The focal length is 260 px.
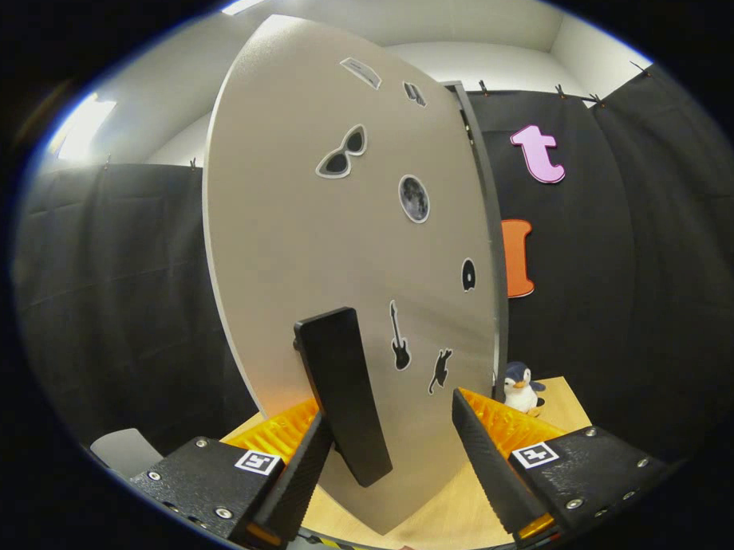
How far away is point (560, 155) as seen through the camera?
2.072ft

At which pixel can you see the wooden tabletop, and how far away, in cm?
[562, 401], 52.2 cm

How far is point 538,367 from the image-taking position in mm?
732

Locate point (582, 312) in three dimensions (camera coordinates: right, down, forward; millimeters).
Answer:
(730, 140, 662)

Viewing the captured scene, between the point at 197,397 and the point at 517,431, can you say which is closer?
the point at 517,431

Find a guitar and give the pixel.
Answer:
(398, 341)

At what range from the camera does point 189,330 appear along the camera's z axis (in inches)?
36.22

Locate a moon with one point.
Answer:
(415, 198)

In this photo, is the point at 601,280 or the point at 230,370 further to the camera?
the point at 230,370

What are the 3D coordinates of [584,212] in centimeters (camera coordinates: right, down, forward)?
(72.1, -25.9, 63.1)

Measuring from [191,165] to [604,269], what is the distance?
1906mm

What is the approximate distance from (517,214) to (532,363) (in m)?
0.60

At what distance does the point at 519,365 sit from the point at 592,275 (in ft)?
1.53

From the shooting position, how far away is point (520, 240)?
727 mm

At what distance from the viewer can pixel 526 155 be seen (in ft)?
2.23

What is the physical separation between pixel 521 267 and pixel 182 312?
52.14 inches

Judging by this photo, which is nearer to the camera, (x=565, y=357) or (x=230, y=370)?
(x=565, y=357)

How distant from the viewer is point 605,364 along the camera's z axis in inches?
24.32

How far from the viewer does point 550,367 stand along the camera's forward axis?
2.340 ft

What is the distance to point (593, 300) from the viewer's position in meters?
0.64
